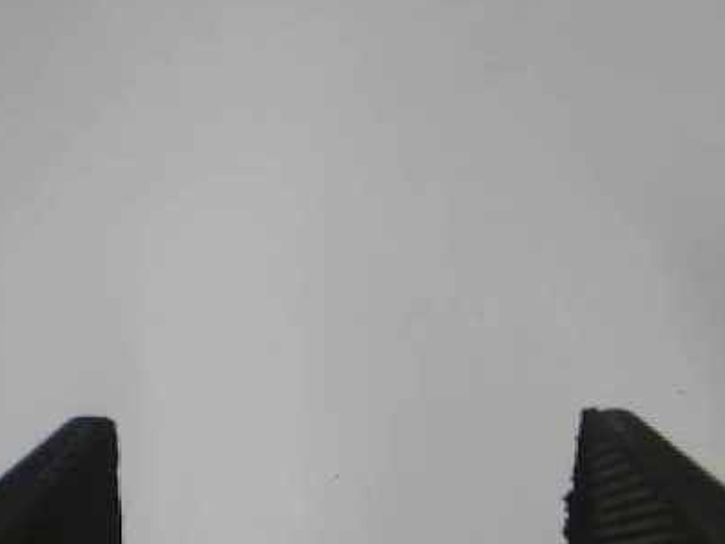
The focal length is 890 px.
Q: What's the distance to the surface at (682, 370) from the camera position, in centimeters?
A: 38.9 cm
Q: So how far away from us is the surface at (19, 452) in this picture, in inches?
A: 14.8 in
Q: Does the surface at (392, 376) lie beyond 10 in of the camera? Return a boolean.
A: true
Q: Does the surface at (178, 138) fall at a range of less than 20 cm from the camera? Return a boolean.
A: false
